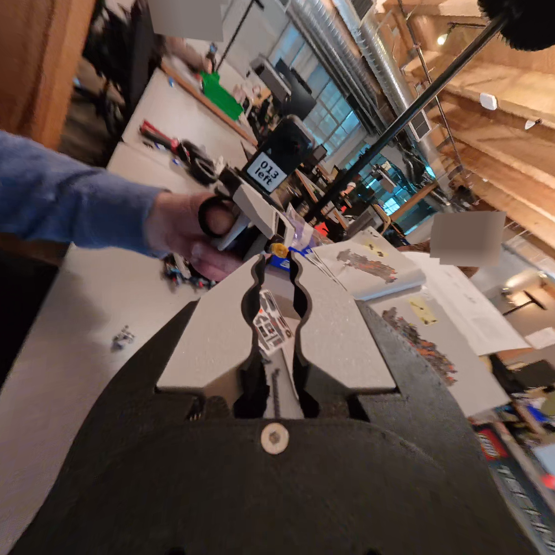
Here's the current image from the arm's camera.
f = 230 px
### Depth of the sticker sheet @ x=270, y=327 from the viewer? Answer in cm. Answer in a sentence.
Looking through the camera, the sticker sheet @ x=270, y=327 is about 57.4 centimeters away.

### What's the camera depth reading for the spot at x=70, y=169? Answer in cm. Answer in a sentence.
Looking through the camera, the spot at x=70, y=169 is about 26.7 centimeters away.

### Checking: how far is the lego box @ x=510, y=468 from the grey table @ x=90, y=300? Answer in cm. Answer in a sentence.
The segment joining the lego box @ x=510, y=468 and the grey table @ x=90, y=300 has a length of 70.9 centimeters.

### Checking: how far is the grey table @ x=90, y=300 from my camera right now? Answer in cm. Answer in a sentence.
Measured from the camera, the grey table @ x=90, y=300 is 33.9 centimeters away.

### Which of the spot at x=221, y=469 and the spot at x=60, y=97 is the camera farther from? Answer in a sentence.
From the camera's viewpoint, the farther of the spot at x=221, y=469 and the spot at x=60, y=97 is the spot at x=60, y=97.

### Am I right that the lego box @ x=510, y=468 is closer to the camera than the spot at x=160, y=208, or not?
No.

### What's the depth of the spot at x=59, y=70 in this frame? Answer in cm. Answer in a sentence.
The camera is separated from the spot at x=59, y=70 by 47.4 centimeters.

